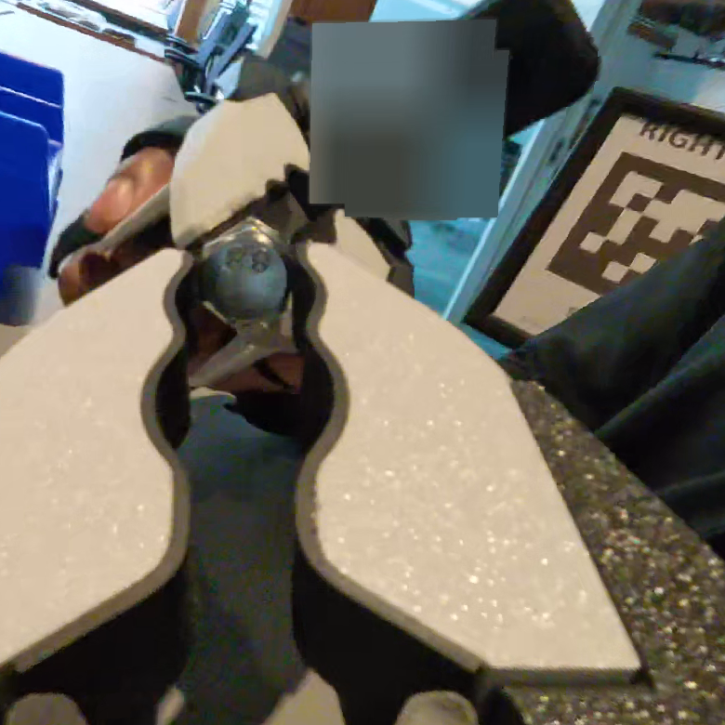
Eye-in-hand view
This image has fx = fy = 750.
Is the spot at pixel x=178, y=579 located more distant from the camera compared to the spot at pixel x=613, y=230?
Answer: no
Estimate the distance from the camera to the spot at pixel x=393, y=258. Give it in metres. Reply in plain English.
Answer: The camera sees the spot at pixel x=393, y=258 at a depth of 0.252m.
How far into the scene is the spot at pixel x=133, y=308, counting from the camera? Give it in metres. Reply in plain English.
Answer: The picture puts the spot at pixel x=133, y=308 at a depth of 0.105m.
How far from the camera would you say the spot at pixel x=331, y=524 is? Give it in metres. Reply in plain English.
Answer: Measured from the camera, the spot at pixel x=331, y=524 is 0.078m away.
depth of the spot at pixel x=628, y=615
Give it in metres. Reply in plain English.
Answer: The spot at pixel x=628, y=615 appears at a camera distance of 0.075m.
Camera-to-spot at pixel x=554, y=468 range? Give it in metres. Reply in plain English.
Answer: In camera coordinates, the spot at pixel x=554, y=468 has a depth of 0.090m.
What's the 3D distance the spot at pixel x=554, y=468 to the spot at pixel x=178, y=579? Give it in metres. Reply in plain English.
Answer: Measured point to point, the spot at pixel x=554, y=468 and the spot at pixel x=178, y=579 are 0.044m apart.
